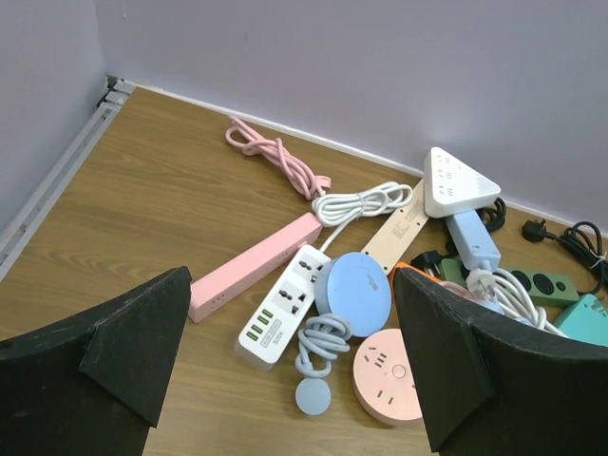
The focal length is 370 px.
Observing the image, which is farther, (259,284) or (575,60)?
(575,60)

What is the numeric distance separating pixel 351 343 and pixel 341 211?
17.6cm

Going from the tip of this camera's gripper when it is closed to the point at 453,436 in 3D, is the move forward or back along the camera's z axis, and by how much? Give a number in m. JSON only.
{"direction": "back", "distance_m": 0.057}

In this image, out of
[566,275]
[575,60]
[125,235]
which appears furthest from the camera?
[566,275]

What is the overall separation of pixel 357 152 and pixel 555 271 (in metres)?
0.405

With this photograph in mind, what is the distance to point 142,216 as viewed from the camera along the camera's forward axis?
469 millimetres

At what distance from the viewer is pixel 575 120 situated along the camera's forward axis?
0.570 metres

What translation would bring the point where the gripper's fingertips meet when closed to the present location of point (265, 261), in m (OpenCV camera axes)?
(-0.043, 0.017, 0.289)

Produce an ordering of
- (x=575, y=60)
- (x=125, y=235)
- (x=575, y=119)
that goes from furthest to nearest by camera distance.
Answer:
(x=575, y=119) → (x=575, y=60) → (x=125, y=235)

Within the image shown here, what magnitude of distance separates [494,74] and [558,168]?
239 mm

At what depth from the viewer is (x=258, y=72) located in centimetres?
57.2

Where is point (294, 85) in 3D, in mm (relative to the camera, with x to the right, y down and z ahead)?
(-20, -232, 584)

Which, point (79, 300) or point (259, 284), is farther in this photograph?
point (259, 284)

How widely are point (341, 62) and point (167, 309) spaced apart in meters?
0.510

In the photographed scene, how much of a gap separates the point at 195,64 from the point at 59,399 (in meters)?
0.593

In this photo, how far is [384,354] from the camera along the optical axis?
16.57 inches

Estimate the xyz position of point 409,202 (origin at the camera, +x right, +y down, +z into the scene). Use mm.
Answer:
(162, -48, 585)

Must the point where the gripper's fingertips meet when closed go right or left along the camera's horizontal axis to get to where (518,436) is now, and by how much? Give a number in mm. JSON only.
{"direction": "right", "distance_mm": 45}

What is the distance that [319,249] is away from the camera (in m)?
0.504

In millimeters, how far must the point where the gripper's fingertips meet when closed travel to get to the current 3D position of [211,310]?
295

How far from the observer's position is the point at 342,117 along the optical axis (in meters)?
0.621

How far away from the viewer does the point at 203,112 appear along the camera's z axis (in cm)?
60.6

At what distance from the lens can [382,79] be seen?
0.557 m

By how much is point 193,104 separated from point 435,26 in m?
0.384

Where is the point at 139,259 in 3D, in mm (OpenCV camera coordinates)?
(-197, 31, 436)

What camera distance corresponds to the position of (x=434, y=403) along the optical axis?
0.348 ft

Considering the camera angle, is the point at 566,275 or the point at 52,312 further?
the point at 566,275
